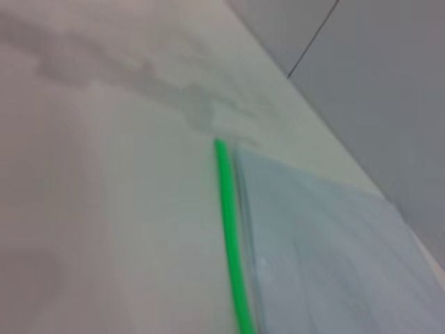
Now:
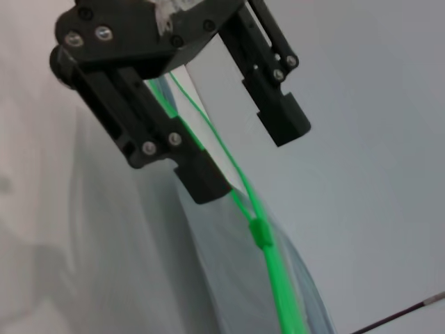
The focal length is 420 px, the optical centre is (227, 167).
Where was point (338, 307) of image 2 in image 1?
out of view
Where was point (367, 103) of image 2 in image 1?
out of view
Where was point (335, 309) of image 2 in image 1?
out of view
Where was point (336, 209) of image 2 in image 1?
out of view
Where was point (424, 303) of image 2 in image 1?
out of view
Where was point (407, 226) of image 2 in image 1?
out of view
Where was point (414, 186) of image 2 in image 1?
out of view
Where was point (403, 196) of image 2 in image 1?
out of view
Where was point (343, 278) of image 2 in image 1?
out of view
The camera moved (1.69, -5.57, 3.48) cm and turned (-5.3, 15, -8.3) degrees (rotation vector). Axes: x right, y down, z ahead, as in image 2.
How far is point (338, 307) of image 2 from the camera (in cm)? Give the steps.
In image 1: out of view, so can't triangulate
Depth by eye ≈ 43.7 cm
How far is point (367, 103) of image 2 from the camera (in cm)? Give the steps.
In image 1: out of view, so can't triangulate
Depth by eye ≈ 43.5 cm
